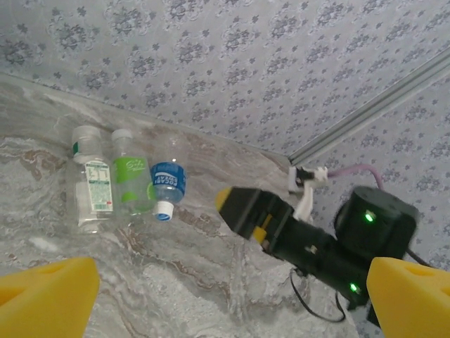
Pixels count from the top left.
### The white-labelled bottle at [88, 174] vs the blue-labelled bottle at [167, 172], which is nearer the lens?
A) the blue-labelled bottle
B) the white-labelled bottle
B) the white-labelled bottle

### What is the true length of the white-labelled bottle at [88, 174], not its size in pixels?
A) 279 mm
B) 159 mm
B) 159 mm

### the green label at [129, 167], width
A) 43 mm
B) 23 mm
A) 43 mm

